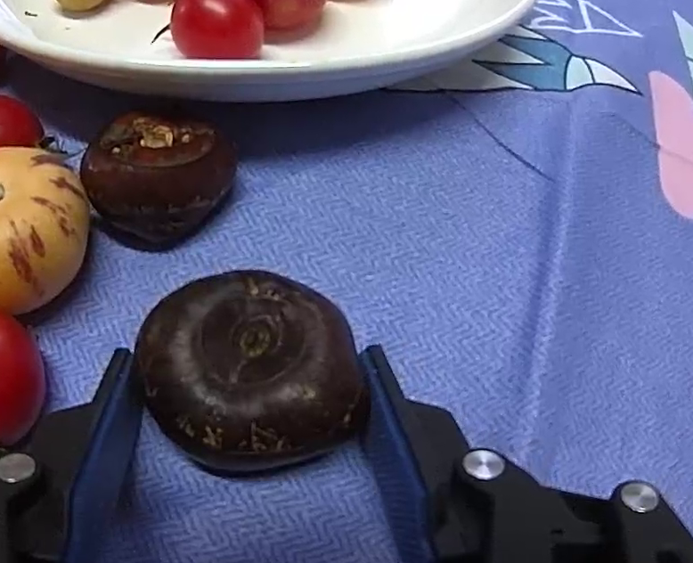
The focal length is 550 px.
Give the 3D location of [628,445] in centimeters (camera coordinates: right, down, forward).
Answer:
(7.4, 4.3, 12.4)

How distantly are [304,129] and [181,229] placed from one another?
55 mm

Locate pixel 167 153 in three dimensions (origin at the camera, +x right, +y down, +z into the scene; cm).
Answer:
(-4.5, -3.2, 13.0)

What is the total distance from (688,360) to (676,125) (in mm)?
108

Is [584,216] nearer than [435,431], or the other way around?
[435,431]

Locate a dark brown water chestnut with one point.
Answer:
[161,177]

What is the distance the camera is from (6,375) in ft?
0.320

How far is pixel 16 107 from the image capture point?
0.134 metres

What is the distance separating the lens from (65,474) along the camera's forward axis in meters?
0.074

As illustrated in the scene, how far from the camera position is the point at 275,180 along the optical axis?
0.154 metres

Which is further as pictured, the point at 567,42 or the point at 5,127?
the point at 567,42

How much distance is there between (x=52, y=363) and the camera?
12.1cm

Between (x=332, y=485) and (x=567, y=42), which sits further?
(x=567, y=42)

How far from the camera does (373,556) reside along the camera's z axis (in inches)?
4.19

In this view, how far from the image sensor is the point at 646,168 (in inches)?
6.91

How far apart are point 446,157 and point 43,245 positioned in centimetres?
11.9

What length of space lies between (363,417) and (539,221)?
8.1cm

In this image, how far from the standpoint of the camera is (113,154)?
0.425 ft

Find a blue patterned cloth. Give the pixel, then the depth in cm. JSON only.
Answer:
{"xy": [571, 266], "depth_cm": 14.3}
